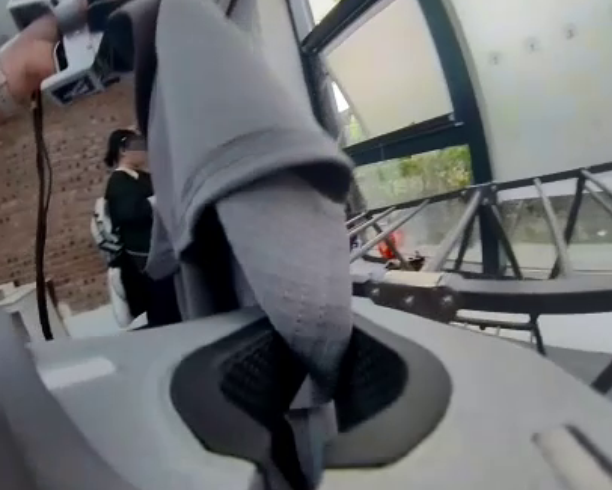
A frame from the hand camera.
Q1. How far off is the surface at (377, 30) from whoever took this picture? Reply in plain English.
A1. Depth: 81.4cm.

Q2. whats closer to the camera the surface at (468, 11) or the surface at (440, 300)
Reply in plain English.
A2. The surface at (440, 300), it seems.

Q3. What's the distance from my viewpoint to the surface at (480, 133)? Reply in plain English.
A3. It's roughly 61.8cm from the lens.

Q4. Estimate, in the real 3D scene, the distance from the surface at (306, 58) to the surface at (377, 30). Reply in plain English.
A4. Roughly 54.0cm.

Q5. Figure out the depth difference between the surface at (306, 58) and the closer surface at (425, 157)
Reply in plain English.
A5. The surface at (306, 58) is 21.3cm farther back.

